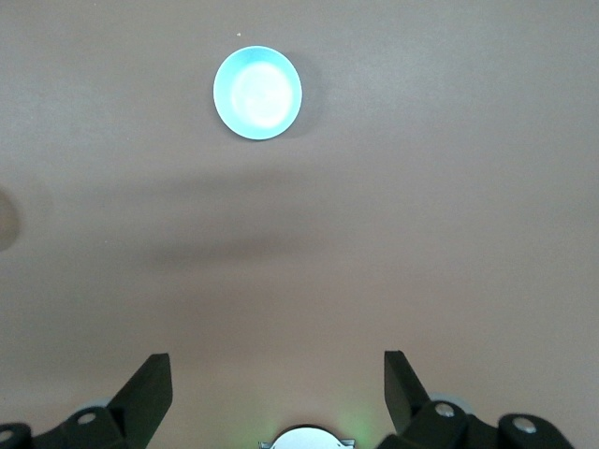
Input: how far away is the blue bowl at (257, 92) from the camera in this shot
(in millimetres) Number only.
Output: 525
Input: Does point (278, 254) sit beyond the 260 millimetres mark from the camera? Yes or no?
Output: yes
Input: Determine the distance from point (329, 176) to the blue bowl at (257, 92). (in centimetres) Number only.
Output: 16.2
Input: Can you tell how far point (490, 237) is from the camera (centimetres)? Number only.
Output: 57.2
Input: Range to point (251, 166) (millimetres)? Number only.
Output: 553
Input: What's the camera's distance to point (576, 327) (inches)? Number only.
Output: 24.0
